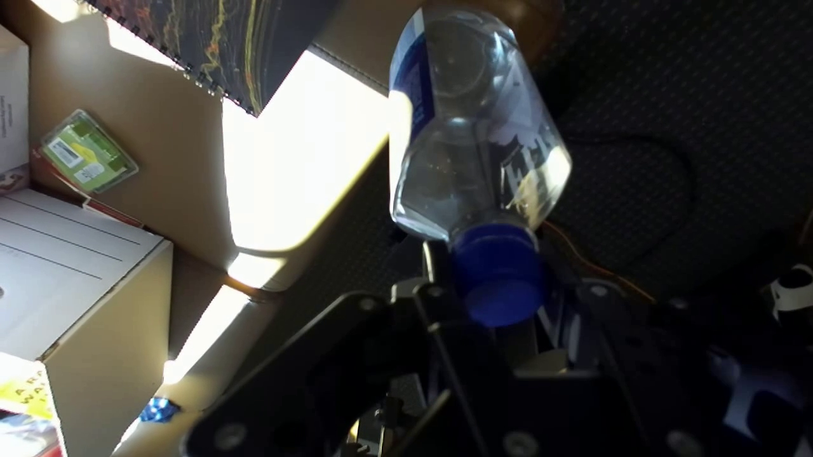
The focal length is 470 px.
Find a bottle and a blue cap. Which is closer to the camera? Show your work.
Bottle: at (481, 164), depth ≈ 17.6 cm
Blue cap: at (495, 258), depth ≈ 14.9 cm
Comparison: 14.9 < 17.6
Closer to the camera: blue cap
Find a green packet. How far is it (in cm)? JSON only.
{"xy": [91, 162], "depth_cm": 62.1}
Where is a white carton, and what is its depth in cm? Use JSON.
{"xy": [13, 46], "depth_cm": 55.0}
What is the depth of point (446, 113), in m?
0.183
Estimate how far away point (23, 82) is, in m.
0.596
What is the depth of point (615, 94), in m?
0.997
